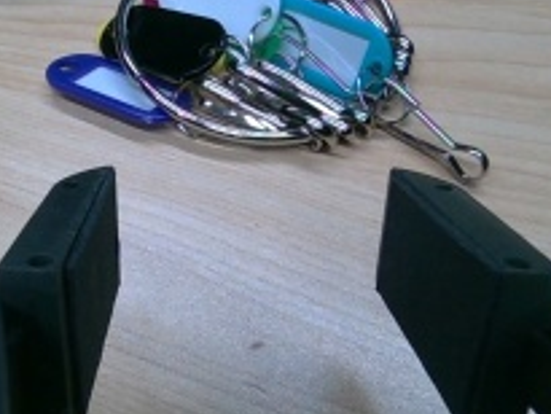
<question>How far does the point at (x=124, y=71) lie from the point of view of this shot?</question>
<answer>Roughly 17 centimetres from the viewpoint.</answer>
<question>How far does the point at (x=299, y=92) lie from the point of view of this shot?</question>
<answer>Roughly 16 centimetres from the viewpoint.</answer>
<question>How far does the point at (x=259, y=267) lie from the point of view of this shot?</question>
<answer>Roughly 14 centimetres from the viewpoint.</answer>
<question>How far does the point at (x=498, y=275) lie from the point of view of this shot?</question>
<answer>Roughly 7 centimetres from the viewpoint.</answer>
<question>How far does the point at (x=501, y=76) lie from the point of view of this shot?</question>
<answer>Roughly 18 centimetres from the viewpoint.</answer>
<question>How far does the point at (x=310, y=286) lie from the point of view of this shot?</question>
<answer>Roughly 14 centimetres from the viewpoint.</answer>
